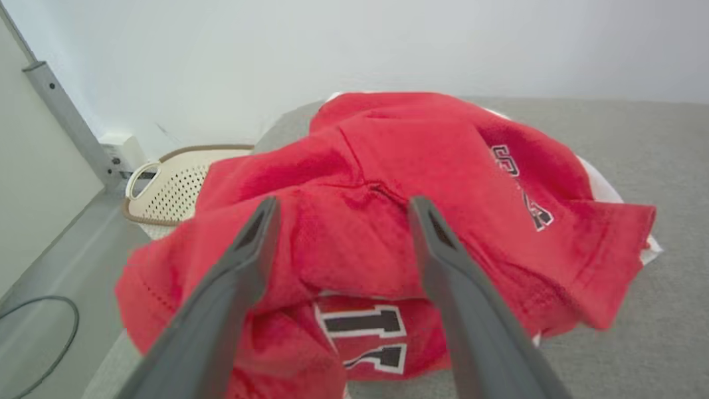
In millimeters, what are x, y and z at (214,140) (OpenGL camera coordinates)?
(-286, 119, -640)

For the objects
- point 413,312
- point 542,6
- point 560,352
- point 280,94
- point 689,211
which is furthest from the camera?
point 280,94

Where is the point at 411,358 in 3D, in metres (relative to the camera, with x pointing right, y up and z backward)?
(0.020, -0.057, -0.122)

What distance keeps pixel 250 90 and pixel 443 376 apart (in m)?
0.542

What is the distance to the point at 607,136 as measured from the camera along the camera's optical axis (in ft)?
0.886

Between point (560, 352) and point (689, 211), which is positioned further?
point (689, 211)

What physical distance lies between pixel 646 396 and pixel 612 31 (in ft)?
1.555

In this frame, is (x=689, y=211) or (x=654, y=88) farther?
(x=654, y=88)

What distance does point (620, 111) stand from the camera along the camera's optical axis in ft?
1.006

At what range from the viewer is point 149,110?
0.624 m

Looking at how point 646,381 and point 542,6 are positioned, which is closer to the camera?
point 646,381

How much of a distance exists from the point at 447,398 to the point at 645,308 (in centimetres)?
10.9

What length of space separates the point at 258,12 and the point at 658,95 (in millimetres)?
608

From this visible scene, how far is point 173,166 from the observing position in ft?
1.987

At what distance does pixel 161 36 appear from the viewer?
527 millimetres

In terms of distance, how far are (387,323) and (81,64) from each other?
79.4 centimetres

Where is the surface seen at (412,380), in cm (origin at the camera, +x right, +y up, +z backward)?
(2.6, -8.3, -15.4)

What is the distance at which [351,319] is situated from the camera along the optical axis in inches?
4.32

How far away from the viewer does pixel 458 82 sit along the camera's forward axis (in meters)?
0.499

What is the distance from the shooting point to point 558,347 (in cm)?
15.7

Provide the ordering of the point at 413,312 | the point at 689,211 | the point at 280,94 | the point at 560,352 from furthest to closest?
the point at 280,94
the point at 689,211
the point at 560,352
the point at 413,312

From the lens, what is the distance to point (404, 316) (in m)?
0.118

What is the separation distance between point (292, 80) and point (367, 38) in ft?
0.475
